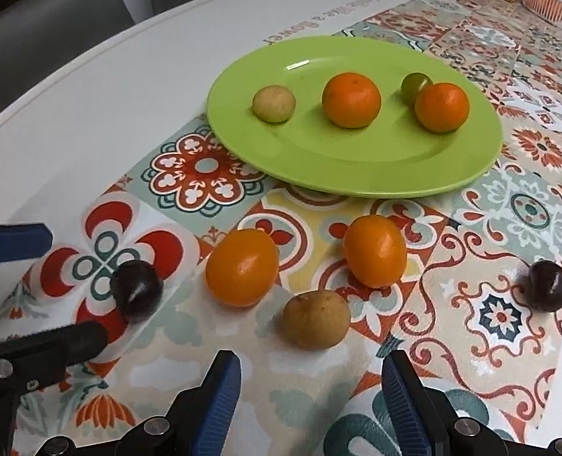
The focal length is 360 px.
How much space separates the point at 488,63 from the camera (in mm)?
341

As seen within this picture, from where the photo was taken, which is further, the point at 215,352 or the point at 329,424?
the point at 215,352

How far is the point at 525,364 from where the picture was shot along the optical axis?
0.452 ft

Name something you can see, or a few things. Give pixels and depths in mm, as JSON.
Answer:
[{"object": "brown round fruit", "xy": [316, 318], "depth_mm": 138}, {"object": "pale round fruit", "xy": [273, 103], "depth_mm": 231}, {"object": "small green fruit", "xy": [416, 85], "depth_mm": 244}]

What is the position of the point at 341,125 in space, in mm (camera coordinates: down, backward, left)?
(-70, -234, -40)

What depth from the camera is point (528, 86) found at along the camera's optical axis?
0.31 m

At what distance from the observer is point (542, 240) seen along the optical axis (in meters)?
0.18

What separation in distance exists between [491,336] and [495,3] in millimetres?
795

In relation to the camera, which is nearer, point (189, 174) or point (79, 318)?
point (79, 318)

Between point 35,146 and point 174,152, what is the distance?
0.542 ft

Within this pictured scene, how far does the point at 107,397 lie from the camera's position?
0.463 feet

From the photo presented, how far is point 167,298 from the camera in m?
0.17

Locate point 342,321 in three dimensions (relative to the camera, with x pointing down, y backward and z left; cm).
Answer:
(3.8, -14.0, -2.5)

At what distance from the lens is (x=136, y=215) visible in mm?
210

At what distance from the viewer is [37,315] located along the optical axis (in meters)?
0.17

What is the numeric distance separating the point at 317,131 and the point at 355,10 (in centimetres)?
32.5

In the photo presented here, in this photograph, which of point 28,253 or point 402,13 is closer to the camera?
point 28,253

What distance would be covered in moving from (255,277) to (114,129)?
20.8cm
